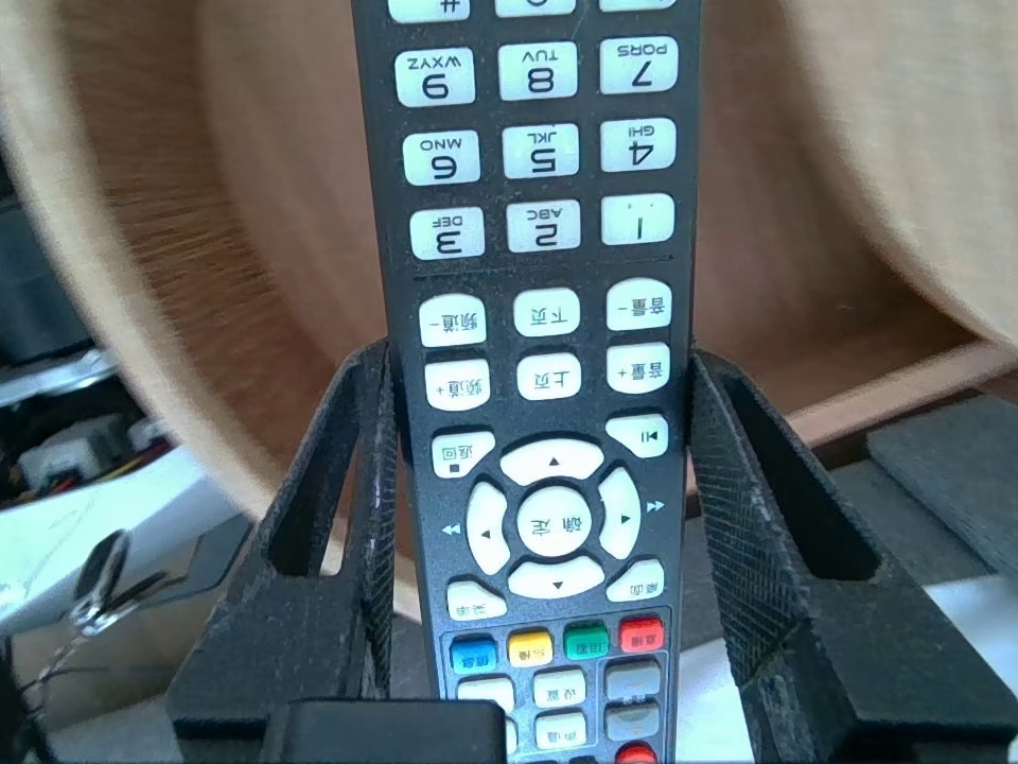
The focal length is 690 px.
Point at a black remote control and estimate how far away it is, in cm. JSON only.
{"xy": [532, 93], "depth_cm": 9.6}
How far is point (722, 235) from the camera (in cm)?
28.5
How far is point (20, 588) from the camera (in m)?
0.62
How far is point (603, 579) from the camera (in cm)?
11.8
